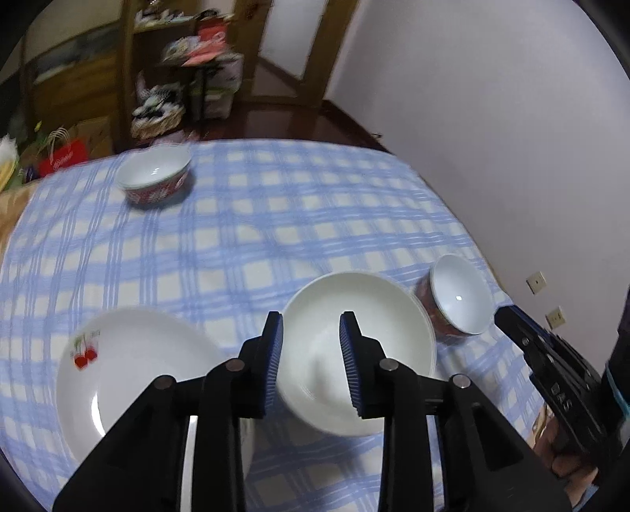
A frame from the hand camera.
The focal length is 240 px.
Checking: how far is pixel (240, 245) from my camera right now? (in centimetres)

About 26.8 centimetres

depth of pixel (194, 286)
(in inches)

About 8.9 inches

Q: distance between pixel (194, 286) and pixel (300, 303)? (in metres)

About 0.119 metres

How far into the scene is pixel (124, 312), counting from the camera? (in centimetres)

About 16.0 centimetres

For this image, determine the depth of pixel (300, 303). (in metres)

About 0.182 metres

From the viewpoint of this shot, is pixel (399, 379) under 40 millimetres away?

No

